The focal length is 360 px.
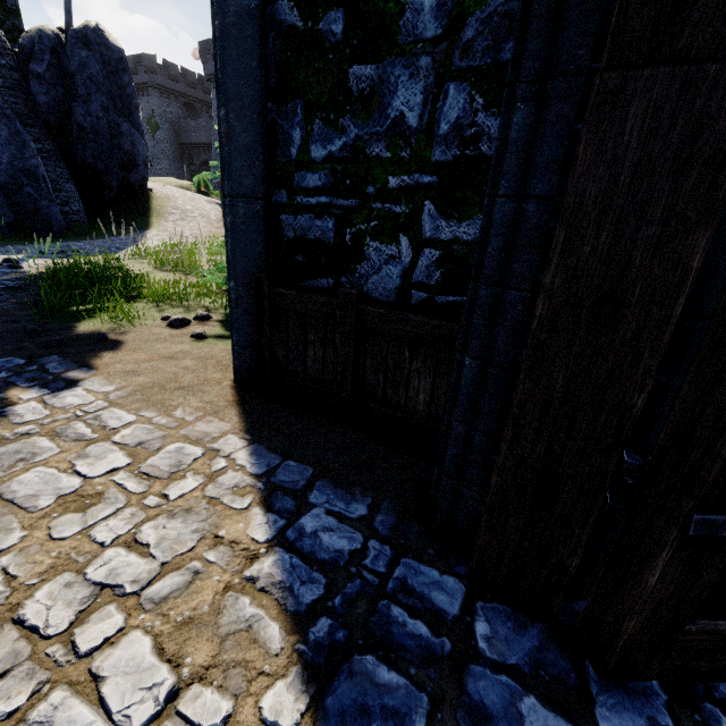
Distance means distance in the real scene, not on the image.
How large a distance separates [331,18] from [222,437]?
3.11 m

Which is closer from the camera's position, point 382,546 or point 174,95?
point 382,546

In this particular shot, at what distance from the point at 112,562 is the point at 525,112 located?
276cm

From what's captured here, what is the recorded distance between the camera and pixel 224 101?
2836mm

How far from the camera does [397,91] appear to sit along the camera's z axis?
2420 millimetres

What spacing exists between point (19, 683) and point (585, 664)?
2.26 metres

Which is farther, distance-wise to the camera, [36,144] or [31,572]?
[36,144]

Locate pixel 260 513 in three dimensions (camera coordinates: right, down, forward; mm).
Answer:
(-624, 913, 2205)

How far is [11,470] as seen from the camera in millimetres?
2381

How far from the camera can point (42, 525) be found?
78.9 inches

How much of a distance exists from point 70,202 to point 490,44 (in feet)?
71.9

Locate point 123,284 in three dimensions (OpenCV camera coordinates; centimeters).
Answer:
(-458, -151, 693)

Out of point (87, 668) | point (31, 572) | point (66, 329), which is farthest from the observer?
point (66, 329)

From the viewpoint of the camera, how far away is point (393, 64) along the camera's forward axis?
93.9 inches

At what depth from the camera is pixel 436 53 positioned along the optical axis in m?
2.25

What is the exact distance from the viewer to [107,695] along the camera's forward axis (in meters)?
1.34

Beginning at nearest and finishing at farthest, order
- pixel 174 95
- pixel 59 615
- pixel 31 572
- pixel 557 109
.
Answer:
pixel 557 109
pixel 59 615
pixel 31 572
pixel 174 95

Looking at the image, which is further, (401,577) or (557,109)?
(401,577)

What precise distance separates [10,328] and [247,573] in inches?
206

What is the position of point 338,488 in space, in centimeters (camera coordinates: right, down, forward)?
(-17, 85, 246)

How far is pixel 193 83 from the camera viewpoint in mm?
47812

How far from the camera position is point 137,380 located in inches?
145

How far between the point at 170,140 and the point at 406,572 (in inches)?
2358
